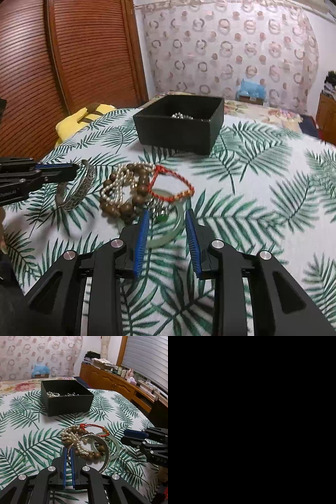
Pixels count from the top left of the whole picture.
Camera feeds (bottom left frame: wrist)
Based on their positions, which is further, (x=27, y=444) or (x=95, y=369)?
(x=95, y=369)

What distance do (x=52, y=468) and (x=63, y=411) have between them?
0.182 metres

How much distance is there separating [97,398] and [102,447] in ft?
0.836

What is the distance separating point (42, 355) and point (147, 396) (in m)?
2.034

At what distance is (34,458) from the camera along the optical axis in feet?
0.461

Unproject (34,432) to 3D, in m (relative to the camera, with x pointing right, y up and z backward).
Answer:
(-0.106, -0.026, -0.182)

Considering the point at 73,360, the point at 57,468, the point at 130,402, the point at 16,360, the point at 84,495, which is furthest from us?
the point at 73,360

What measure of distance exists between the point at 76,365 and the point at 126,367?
1.171 m

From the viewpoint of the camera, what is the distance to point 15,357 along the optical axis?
46.67 inches

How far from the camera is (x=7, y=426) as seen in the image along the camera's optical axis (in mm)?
170

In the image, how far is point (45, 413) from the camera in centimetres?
23.6

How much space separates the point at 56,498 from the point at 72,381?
34.1 centimetres

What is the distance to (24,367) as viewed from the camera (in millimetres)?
1443

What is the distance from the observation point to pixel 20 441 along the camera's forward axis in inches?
6.08

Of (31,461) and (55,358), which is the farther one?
(55,358)

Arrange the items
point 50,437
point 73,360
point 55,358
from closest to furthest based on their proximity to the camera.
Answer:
point 50,437
point 55,358
point 73,360

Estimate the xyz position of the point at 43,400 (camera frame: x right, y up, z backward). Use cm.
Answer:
(-12.2, 6.1, -26.6)

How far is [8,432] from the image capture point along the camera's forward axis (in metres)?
0.159

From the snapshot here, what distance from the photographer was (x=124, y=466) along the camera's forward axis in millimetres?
175

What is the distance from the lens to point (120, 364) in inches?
67.35

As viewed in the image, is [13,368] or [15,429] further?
[13,368]

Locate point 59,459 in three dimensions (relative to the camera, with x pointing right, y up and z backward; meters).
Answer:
(-0.024, -0.041, -0.089)

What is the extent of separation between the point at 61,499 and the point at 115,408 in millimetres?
347
